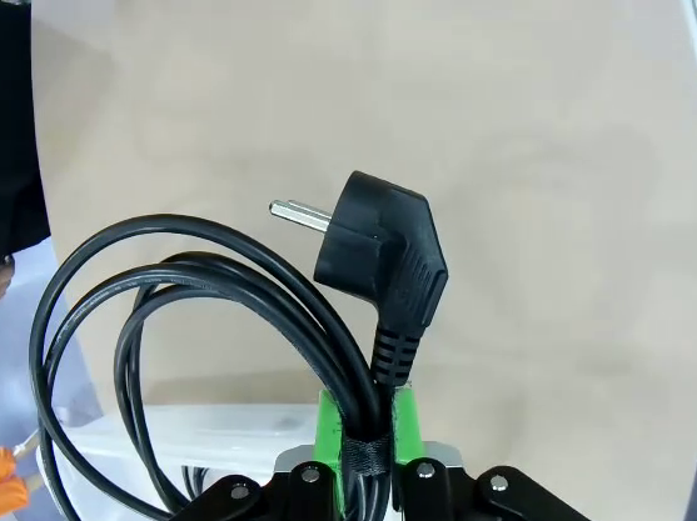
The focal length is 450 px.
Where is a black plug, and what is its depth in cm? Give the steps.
Position in the image: (381, 256)
Edges: (342, 291), (436, 233)
Apparent size = sqrt((436 - 342)^2 + (291 - 233)^2) = 110 px
Real size ≈ 3.2 cm
Depth = focal length * real size / apparent size = 450 * 3.2 / 110 = 13.1 cm
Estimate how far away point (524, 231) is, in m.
0.302
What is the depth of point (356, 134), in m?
0.306
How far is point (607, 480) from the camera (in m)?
0.342
